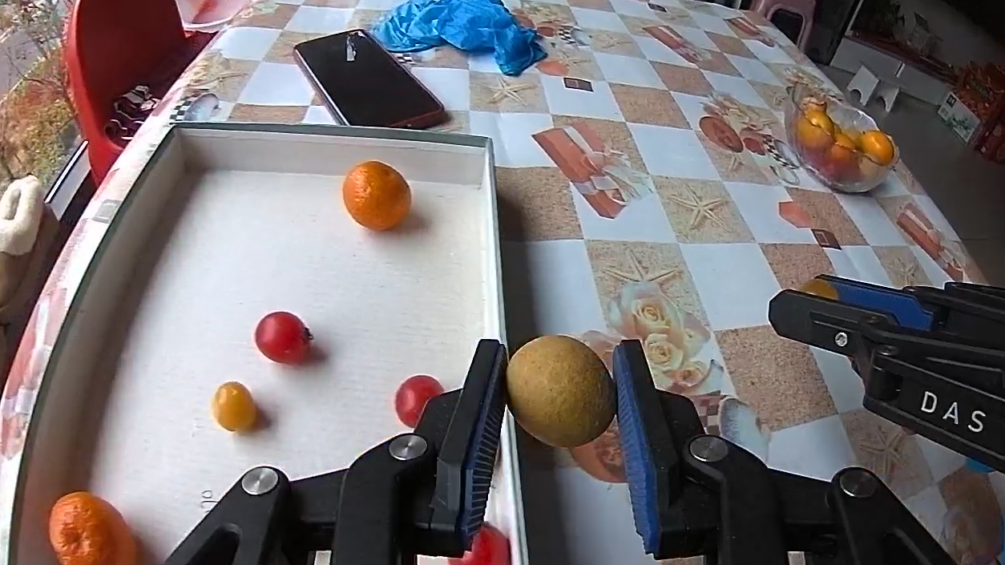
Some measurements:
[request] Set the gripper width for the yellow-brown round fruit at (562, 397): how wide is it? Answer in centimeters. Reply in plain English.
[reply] A grasp on the yellow-brown round fruit at (562, 397) requires a jaw opening of about 2.4 centimetres.
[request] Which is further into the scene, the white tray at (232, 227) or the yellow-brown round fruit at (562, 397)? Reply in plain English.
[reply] Given the white tray at (232, 227) and the yellow-brown round fruit at (562, 397), the farther one from the lens is the white tray.
